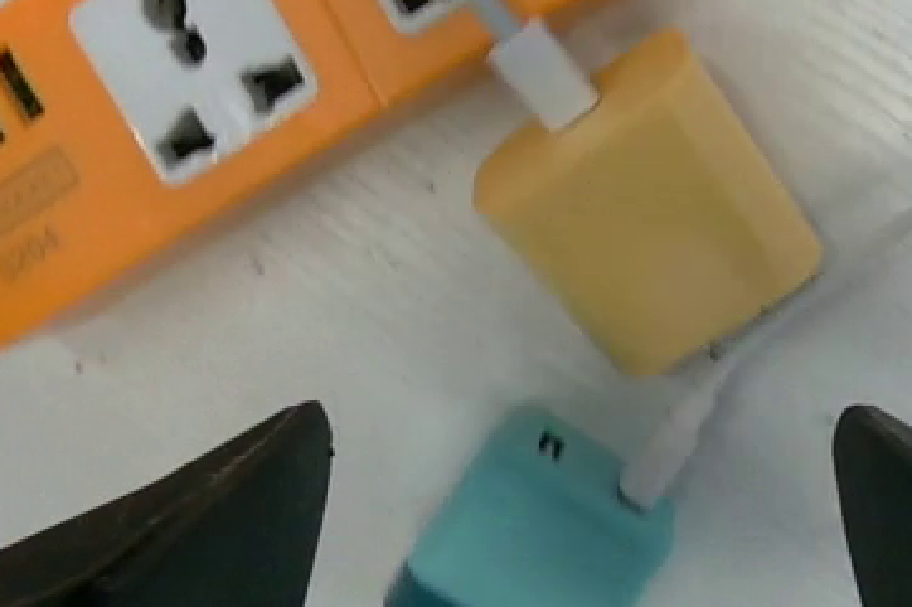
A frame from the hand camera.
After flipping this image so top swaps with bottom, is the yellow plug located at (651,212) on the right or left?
right
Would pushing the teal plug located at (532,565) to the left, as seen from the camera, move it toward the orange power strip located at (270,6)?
yes
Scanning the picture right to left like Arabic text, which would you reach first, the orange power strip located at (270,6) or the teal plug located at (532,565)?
the teal plug
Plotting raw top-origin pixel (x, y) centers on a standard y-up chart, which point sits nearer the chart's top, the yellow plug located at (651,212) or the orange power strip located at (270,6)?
the yellow plug
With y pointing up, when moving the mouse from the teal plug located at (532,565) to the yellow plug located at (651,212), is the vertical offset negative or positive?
positive
